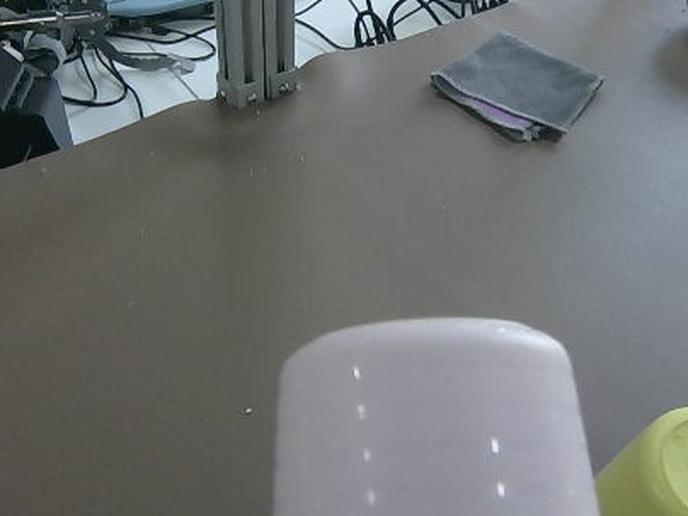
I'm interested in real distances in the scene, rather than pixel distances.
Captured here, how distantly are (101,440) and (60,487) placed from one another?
0.109ft

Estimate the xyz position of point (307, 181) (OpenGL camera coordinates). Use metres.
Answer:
(-0.029, 0.062, -0.637)

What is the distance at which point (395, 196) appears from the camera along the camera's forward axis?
0.629 metres

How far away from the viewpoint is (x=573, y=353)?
528 mm

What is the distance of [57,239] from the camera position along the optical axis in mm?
583

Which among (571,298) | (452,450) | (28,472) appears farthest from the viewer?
(571,298)

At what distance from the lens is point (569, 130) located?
70.0 centimetres

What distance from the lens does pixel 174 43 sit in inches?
37.43

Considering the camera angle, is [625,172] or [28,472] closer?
[28,472]

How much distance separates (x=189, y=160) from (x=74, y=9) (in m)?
0.355

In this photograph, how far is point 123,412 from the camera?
48.7 centimetres

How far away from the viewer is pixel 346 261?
22.78 inches

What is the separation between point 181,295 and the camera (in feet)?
1.806

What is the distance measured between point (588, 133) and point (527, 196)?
113mm

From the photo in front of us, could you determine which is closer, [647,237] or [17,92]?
[647,237]

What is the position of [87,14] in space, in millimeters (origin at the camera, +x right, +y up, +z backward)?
(-285, 271, -882)

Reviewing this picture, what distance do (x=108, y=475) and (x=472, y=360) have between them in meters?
0.384

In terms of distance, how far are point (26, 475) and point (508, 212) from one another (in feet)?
1.249

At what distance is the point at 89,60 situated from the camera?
3.017ft

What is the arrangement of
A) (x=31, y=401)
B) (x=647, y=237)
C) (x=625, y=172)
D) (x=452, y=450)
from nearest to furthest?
1. (x=452, y=450)
2. (x=31, y=401)
3. (x=647, y=237)
4. (x=625, y=172)

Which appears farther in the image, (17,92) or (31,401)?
(17,92)

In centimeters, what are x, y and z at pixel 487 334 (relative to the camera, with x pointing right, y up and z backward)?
(2.3, -1.2, -12.5)

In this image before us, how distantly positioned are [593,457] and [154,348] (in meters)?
0.281
